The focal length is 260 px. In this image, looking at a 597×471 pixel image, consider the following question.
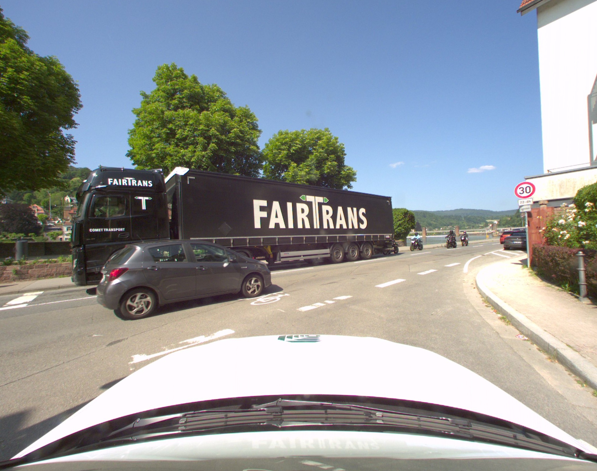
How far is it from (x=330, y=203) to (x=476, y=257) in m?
8.71

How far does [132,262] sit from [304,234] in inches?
327

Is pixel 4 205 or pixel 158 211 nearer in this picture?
pixel 158 211

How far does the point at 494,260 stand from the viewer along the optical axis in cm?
1340

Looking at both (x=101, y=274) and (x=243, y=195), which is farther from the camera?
(x=243, y=195)

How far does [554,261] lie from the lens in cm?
595

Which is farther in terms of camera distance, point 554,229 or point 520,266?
point 520,266

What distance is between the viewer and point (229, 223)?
10158 mm

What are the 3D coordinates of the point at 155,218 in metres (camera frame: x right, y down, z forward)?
(-4.78, -0.55, 8.65)

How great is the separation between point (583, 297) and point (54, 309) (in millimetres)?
10747

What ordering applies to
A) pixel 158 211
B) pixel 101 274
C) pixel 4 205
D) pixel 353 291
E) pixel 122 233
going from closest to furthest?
pixel 101 274 < pixel 353 291 < pixel 122 233 < pixel 158 211 < pixel 4 205

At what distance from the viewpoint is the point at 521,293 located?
5.50 meters

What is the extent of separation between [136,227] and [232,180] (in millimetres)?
3824

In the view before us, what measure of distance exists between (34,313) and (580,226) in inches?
492

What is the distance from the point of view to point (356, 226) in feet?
49.8

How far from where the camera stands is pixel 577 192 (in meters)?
8.70

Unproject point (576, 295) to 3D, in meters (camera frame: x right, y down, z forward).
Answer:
(5.13, 1.10, 4.88)

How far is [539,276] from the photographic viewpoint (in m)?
7.42

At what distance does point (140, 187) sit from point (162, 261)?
4523mm

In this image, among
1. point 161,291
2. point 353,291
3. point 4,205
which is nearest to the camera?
point 161,291

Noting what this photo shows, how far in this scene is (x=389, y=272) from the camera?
9758mm

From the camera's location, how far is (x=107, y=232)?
7755 mm

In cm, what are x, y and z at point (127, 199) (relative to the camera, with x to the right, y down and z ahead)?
(-542, -114, 818)
